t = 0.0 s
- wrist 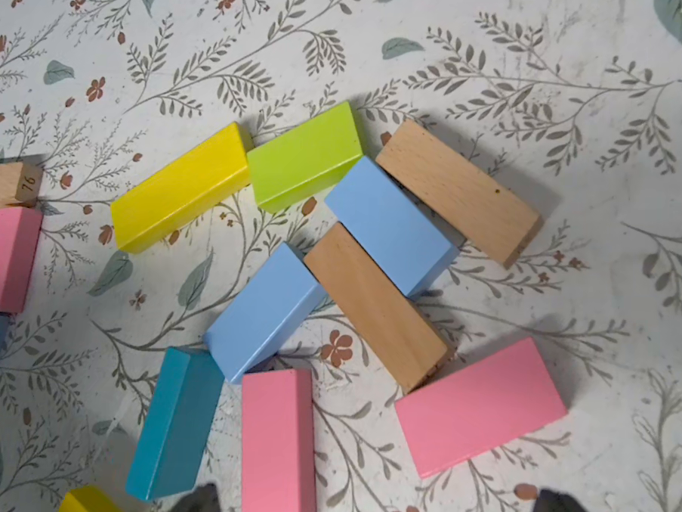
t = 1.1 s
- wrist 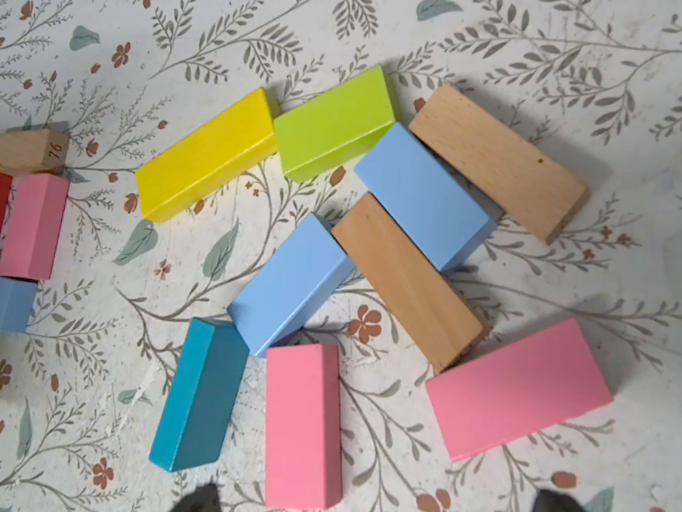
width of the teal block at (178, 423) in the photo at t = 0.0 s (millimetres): 30
